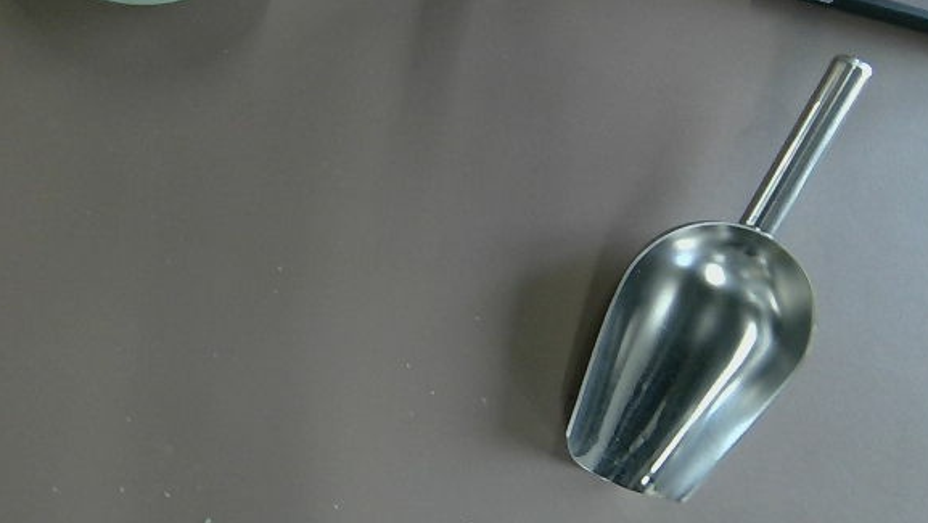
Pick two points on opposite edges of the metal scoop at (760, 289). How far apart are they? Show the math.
Real span ≈ 8.1 cm
Edges: (674, 230), (811, 325)
Apparent span = sqrt((811 - 674)^2 + (325 - 230)^2) = 167 px
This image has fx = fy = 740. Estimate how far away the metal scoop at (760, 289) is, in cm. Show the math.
Depth = focal length * real span / apparent span = 740 * 8.1 / 167 = 35.9 cm
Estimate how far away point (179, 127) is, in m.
0.38
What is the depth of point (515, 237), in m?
0.39
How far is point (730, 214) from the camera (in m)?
0.40
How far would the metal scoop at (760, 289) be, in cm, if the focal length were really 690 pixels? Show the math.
Depth = focal length * real span / apparent span = 690 * 8.1 / 167 = 33.5 cm
